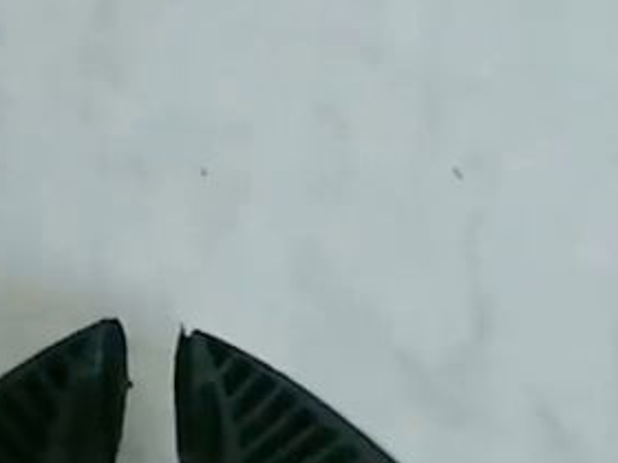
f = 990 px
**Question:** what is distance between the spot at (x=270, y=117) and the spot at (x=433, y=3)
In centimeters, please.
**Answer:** 3.1 centimetres

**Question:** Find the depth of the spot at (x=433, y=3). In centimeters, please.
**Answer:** 15.3 centimetres

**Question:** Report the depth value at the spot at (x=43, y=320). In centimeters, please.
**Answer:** 14.3 centimetres

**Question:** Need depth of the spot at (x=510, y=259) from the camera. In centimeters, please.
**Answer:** 15.3 centimetres

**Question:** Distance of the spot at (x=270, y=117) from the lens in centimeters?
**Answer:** 14.9 centimetres

